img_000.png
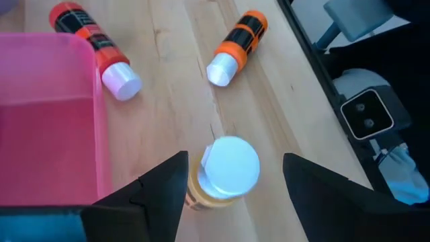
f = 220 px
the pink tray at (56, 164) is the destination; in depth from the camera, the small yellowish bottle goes farther
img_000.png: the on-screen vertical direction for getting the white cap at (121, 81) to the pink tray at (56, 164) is down
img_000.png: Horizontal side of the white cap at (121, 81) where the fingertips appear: right
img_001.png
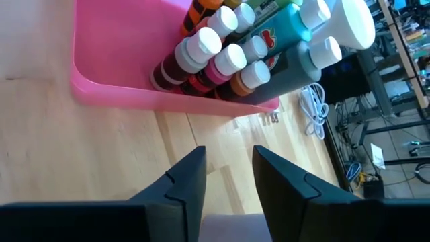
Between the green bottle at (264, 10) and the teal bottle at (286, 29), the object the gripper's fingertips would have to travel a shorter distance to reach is the teal bottle.
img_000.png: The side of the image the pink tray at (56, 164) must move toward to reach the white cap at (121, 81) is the right.
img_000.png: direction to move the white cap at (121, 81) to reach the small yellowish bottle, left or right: right
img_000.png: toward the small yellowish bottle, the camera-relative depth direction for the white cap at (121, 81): closer
